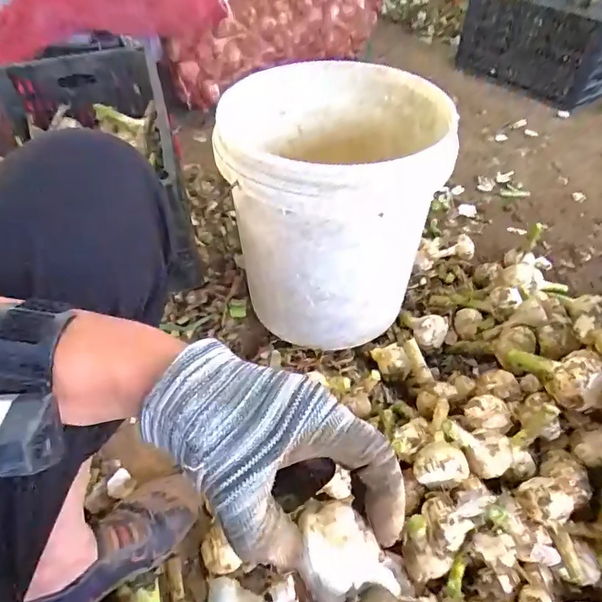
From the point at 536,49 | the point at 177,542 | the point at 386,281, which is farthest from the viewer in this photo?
the point at 536,49

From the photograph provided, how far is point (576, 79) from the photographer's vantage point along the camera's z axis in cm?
124.3

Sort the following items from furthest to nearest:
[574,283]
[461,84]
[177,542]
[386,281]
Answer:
1. [461,84]
2. [574,283]
3. [386,281]
4. [177,542]

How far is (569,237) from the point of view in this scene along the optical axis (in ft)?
3.056

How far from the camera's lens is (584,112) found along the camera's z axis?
1260mm

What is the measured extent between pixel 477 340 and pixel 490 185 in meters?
0.488

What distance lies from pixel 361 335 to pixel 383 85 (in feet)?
1.202

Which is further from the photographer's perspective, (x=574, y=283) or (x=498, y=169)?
(x=498, y=169)

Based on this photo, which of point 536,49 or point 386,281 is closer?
point 386,281

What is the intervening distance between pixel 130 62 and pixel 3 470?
2.769ft

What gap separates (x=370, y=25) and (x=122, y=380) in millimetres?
1430

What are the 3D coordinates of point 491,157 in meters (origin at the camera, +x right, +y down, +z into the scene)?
(0.467, -0.351, 1.106)

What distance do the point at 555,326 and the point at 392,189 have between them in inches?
13.40

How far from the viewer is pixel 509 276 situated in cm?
71.7

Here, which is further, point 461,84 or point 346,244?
point 461,84

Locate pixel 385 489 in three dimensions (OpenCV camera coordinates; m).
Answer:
(0.041, 0.092, 0.219)

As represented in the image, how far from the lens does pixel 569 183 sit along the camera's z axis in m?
1.019

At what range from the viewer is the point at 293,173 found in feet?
1.525

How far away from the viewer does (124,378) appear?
9.21 inches

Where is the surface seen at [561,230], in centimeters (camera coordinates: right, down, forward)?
(54.3, -14.8, 94.2)

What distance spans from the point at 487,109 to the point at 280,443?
1348 mm

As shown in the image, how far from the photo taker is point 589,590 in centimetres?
48.3

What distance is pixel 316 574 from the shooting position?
8.42 inches
